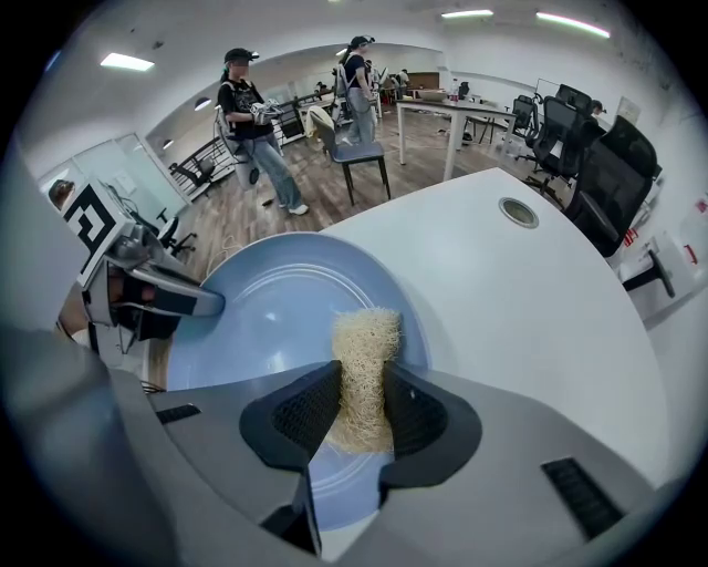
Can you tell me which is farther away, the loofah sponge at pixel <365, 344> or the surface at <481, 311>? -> the surface at <481, 311>
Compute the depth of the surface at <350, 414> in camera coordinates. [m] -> roughly 0.094m
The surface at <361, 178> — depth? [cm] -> roughly 170.6cm
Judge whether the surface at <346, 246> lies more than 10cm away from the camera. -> yes
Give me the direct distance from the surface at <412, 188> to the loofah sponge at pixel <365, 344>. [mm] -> roughly 1750mm
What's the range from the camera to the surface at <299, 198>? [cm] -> roughly 145.7cm
